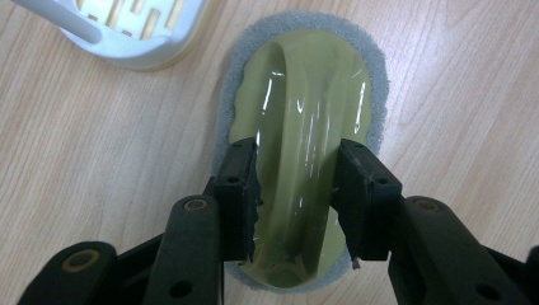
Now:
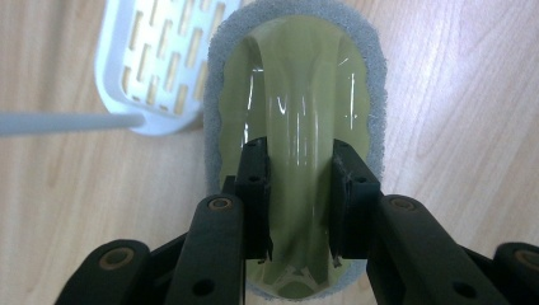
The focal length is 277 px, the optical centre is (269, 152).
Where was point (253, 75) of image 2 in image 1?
moved
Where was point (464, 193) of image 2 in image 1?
[441, 167]
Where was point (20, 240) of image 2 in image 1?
out of view
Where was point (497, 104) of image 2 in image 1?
[476, 79]
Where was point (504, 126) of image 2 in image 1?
[480, 102]
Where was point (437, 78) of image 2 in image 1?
[424, 45]
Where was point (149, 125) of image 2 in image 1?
[106, 42]
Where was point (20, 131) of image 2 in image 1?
out of view
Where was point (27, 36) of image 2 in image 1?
out of view
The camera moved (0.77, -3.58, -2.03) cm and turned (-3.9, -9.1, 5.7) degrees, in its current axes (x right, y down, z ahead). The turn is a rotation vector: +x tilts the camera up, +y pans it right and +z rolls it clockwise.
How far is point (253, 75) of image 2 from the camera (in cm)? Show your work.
In image 1: it moved, so can't triangulate
Depth ≈ 10.7 cm
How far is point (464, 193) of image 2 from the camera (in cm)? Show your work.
In image 1: (441, 167)
Lens distortion: small
With the camera's turn undone = (441, 167) rotated by (3.9, 9.1, -5.7) degrees = (509, 127)
Parallax in y = 127 − 193 = -66 px
Pixels from centre = 127 − 152 = -25 px
Depth = (focal length × move down − pixels from centre × move ahead) ÷ parallax = (277 × (-3.58) − (-25) × (-2.03)) ÷ (-66) = (-991.66 − 50.75) ÷ (-66) = -1042.41 ÷ (-66) = 15.8 cm
